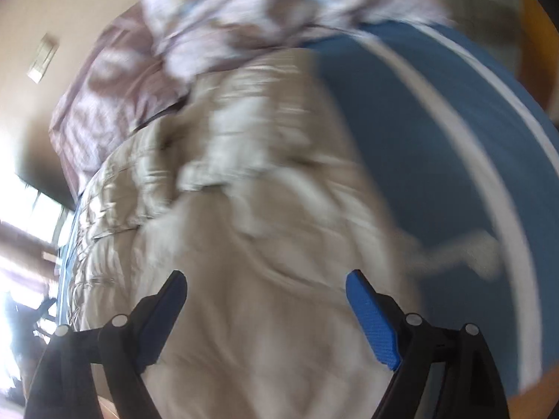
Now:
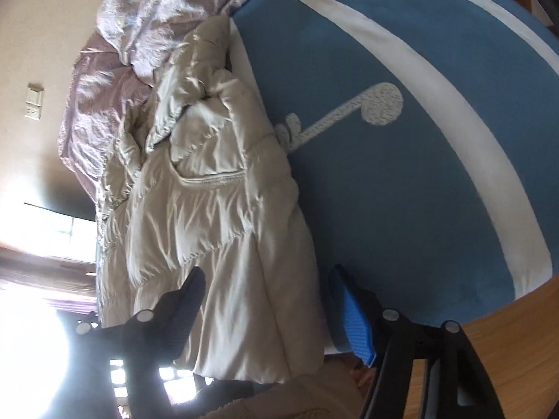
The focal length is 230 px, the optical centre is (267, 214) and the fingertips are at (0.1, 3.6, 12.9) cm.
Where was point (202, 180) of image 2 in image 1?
[302, 284]
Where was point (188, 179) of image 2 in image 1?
[276, 273]
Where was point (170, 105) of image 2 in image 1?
[244, 149]
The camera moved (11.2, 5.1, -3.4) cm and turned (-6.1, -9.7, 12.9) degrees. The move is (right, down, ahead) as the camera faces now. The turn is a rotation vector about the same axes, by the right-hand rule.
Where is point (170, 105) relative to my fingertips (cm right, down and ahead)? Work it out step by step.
Same point in image 1: (244, 149)
Lens distortion: too large to triangulate
Depth ≈ 22.5 cm
Right of the camera ≈ -11.0 cm
Down from the camera ≈ -12.5 cm
From the fingertips = (right, down, depth) − fingertips = (-11.0, -12.5, 22.5) − (0.1, 3.6, 12.9) = (-11.1, -16.1, 9.6) cm
Between the fingers? no
